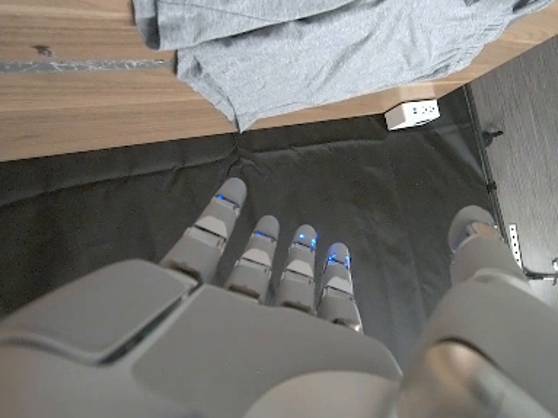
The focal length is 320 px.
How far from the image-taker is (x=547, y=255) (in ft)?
5.350

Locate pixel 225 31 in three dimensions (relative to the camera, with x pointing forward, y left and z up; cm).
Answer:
(31.8, 4.6, 15.1)

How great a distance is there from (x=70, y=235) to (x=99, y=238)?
38 millimetres

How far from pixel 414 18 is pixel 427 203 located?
577mm

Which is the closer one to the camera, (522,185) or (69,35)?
(69,35)

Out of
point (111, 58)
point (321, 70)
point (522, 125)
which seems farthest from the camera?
point (522, 125)

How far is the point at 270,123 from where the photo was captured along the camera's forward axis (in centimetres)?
69.3

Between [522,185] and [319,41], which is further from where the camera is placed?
[522,185]

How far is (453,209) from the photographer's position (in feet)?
2.957

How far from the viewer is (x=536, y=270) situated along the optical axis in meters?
1.684

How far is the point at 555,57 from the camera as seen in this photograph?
4.822ft

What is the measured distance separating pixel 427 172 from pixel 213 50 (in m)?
0.734

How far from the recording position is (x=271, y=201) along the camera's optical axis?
0.691 m

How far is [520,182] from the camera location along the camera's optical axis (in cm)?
169.9

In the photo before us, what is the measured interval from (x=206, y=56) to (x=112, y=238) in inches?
13.80

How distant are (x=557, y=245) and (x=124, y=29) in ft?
6.989

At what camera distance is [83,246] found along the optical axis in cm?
55.9

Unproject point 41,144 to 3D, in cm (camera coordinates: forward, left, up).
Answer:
(51.8, 32.9, 8.2)

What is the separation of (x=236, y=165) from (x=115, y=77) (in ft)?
1.007

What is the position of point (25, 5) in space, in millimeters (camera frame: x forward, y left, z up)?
(267, 176, 133)

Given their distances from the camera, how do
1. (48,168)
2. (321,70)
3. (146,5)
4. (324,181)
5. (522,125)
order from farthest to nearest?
1. (522,125)
2. (324,181)
3. (48,168)
4. (321,70)
5. (146,5)

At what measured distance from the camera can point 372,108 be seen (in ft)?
2.558

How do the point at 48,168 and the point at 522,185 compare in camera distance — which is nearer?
the point at 48,168
